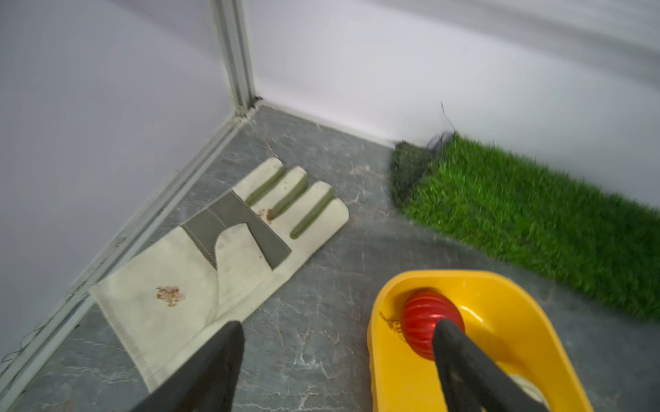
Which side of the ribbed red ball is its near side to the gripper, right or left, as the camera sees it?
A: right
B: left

B

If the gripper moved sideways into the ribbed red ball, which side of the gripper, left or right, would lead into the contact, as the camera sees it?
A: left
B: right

B

